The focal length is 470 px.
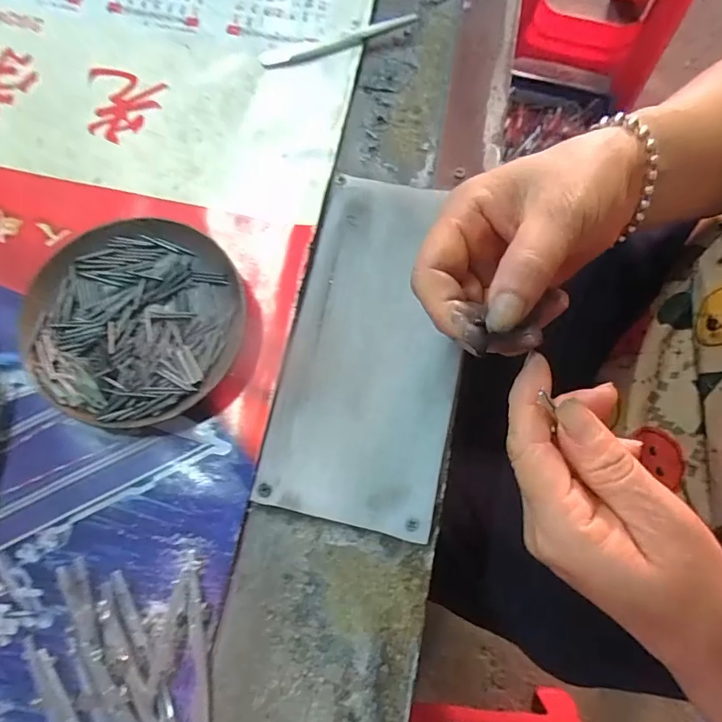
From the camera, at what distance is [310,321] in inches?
10.62

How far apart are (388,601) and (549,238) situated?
0.622 ft

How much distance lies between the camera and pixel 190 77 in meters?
0.320

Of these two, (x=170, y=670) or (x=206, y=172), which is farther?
(x=206, y=172)

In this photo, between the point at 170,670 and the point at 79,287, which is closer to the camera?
the point at 170,670

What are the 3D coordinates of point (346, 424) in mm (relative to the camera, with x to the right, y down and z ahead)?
(-7, 34, 245)

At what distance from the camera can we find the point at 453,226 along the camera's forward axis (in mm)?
210

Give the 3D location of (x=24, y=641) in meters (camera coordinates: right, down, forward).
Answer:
(-0.166, 0.139, 0.230)

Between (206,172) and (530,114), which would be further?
(530,114)

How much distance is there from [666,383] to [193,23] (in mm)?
397

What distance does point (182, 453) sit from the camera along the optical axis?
0.839ft

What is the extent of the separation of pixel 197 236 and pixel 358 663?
24.4 centimetres

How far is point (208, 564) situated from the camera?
0.239 meters

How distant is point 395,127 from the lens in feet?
1.017

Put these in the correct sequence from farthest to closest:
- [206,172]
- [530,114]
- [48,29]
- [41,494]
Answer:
[530,114]
[48,29]
[206,172]
[41,494]

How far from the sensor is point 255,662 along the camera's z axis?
229mm

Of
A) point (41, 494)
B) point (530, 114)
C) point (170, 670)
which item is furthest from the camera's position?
point (530, 114)

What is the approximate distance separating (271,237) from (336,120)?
88 millimetres

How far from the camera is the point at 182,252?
0.277m

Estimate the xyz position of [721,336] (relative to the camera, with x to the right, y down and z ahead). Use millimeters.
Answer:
(198, -13, 253)

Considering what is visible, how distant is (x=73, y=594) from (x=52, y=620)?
0.071ft

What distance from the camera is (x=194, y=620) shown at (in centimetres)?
22.8

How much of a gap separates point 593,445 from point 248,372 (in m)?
0.178
